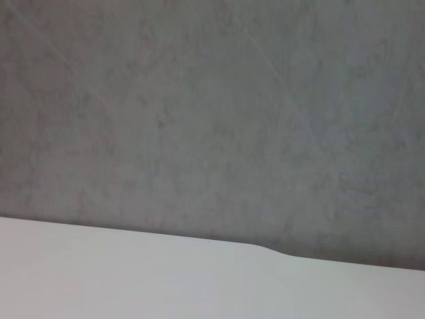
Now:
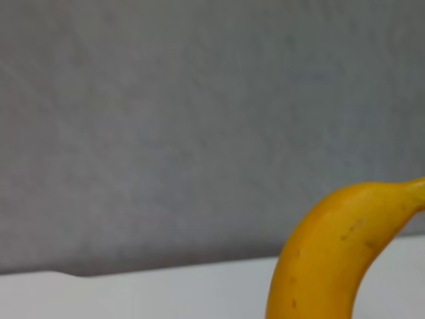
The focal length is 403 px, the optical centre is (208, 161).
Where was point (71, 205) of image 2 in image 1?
[283, 185]
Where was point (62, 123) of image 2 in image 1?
[292, 104]
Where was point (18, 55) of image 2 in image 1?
[271, 37]
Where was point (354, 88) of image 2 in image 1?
out of view
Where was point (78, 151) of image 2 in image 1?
[300, 132]
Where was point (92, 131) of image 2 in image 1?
[317, 114]
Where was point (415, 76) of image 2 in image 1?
out of view
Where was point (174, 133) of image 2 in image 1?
[395, 126]
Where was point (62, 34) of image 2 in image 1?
[311, 21]
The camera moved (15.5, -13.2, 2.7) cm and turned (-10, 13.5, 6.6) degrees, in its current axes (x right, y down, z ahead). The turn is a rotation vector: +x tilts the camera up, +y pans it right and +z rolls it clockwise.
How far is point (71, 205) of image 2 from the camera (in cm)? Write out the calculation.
In image 1: (283, 185)
Lens distortion: small
Without the rotation = (283, 185) rotated by (10, -13.5, -6.6) degrees = (185, 111)
Parallax in x = 185 - 71 = 114 px
Pixels from centre = 185 - 208 = -23 px
Depth = (focal length × move right - pixels from centre × move ahead) / parallax = (403 × 15.5 - (-23) × 2.7) / 114 = (6246.5 - (-62.1)) / 114 = 6308.6 / 114 = 55.3 cm
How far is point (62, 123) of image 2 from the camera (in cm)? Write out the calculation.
In image 1: (292, 104)
Lens distortion: small
Without the rotation = (292, 104) rotated by (10, -13.5, -6.6) degrees = (186, 27)
Parallax in x = 186 - 62 = 124 px
Pixels from centre = 186 - 208 = -22 px
Depth = (focal length × move right - pixels from centre × move ahead) / parallax = (403 × 15.5 - (-22) × 2.7) / 124 = (6246.5 - (-59.4)) / 124 = 6305.9 / 124 = 50.9 cm
